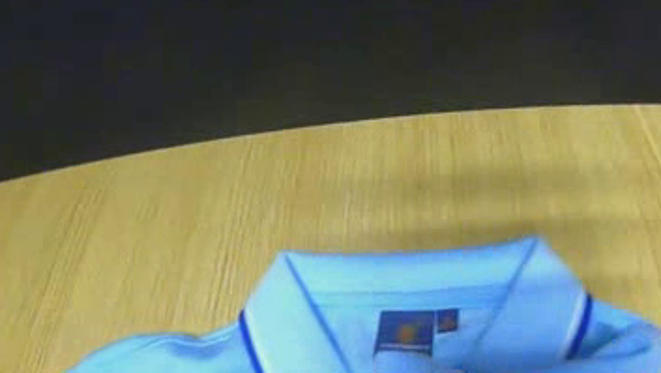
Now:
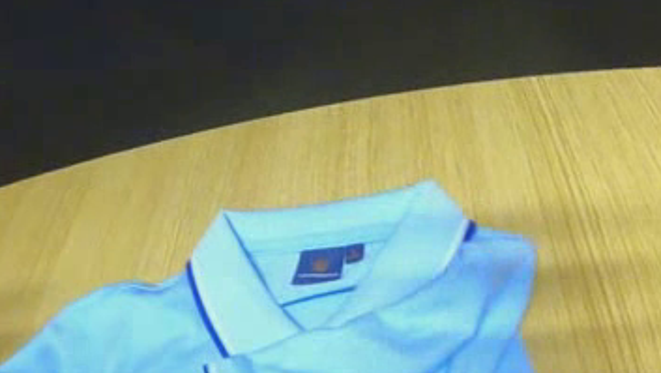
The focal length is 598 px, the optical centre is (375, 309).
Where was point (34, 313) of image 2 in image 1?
[49, 342]
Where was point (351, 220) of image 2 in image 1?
[445, 278]
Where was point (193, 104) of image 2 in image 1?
[237, 103]
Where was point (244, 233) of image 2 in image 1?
[310, 281]
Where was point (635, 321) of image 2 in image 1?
out of view
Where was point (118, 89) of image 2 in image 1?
[147, 82]
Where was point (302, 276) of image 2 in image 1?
[384, 344]
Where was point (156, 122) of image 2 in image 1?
[190, 122]
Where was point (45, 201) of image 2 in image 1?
[55, 208]
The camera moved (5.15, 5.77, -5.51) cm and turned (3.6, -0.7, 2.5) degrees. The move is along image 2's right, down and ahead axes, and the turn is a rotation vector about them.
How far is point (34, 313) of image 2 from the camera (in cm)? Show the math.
Match in image 1: (49, 342)
Lens distortion: too large to triangulate
Estimated depth ≈ 38.4 cm
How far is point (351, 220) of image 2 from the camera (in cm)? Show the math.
Match in image 1: (445, 278)
Lens distortion: too large to triangulate
Estimated depth ≈ 35.4 cm
